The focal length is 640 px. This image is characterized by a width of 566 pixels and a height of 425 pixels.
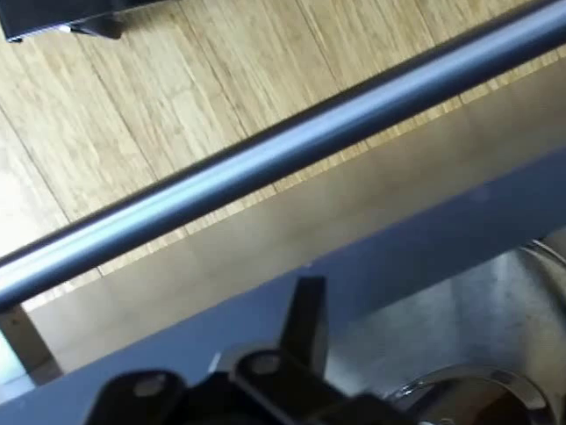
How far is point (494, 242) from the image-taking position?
0.156 meters

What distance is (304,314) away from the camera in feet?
0.450

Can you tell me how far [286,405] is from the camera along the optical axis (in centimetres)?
10.4

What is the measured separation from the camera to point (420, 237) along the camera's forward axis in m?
0.159

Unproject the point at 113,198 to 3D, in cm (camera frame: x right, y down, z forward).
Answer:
(-22.2, -1.9, 90.5)

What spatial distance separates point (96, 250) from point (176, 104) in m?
0.683

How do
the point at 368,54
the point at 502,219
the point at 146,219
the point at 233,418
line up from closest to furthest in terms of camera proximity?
the point at 233,418 < the point at 502,219 < the point at 146,219 < the point at 368,54

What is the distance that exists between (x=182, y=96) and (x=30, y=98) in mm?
195

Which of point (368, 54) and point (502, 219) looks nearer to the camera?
point (502, 219)

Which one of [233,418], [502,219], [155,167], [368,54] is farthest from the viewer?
[155,167]

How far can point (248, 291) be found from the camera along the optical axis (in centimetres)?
17.0

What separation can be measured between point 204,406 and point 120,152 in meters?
0.809

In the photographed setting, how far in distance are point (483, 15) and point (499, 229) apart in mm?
711

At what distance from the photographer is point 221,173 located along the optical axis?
197 millimetres

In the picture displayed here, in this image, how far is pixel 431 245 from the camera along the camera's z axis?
6.24 inches

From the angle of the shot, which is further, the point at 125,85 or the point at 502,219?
the point at 125,85

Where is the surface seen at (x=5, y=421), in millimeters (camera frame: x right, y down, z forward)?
(-74, 57, 185)

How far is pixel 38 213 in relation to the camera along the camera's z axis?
925 millimetres

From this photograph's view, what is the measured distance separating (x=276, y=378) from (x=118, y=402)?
0.026 m

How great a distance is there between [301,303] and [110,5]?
65.3 cm

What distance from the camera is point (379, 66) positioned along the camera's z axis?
2.699ft

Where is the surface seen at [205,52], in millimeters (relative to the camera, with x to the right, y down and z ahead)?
(-95, -203, 850)

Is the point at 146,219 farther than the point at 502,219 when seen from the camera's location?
Yes
